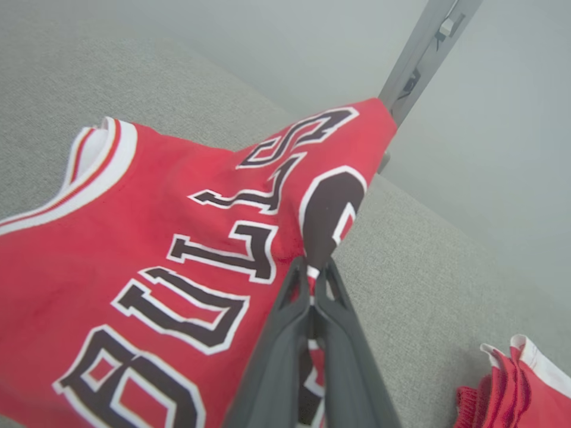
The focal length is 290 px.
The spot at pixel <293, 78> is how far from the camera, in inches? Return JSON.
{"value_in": 25.6}
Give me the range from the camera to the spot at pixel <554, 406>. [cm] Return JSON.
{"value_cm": 18.1}
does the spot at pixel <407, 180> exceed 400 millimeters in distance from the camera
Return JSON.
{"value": true}
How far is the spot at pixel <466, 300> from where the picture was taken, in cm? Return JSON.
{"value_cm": 26.9}
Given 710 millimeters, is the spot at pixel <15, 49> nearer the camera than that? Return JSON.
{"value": true}
